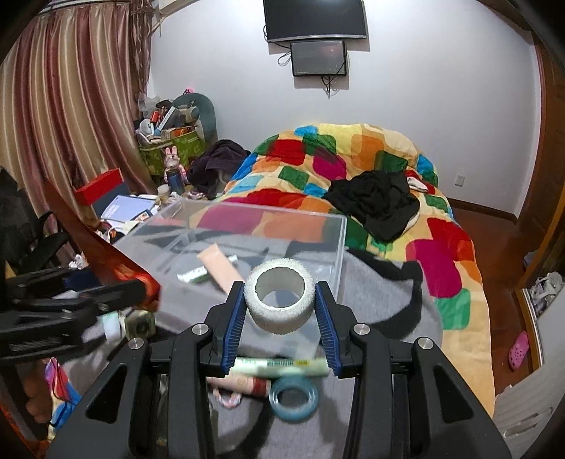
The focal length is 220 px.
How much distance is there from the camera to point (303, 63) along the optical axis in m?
1.204

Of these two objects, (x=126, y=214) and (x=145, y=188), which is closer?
(x=126, y=214)

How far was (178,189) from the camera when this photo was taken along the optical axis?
3.699 feet

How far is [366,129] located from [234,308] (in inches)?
35.25

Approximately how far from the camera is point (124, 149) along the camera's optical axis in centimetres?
143.5

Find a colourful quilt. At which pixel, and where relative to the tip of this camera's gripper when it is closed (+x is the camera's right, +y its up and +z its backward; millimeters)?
(367, 150), offset (352, 368, -636)

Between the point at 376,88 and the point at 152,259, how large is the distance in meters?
1.700

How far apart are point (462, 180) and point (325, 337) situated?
2077mm

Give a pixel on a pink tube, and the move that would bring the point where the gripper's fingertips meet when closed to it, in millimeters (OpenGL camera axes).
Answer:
(219, 268), offset (-73, -6, -131)

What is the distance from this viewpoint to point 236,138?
182.2 cm

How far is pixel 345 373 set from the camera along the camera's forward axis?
2.44 inches

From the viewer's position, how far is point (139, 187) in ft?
5.321

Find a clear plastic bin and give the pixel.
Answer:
(328,226)

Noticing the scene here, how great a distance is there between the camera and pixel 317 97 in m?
1.407

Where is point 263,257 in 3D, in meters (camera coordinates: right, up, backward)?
(-0.021, -0.033, -0.315)

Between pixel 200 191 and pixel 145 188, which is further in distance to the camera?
pixel 145 188

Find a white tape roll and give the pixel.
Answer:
[279, 300]

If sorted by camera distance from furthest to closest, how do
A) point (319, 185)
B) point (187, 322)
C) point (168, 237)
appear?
point (319, 185), point (168, 237), point (187, 322)

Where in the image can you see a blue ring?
[295, 395]

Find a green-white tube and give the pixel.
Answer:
(283, 365)

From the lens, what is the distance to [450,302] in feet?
1.105

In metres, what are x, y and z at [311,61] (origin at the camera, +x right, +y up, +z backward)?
(0.241, 1.229, -1.177)

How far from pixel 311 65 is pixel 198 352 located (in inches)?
67.14
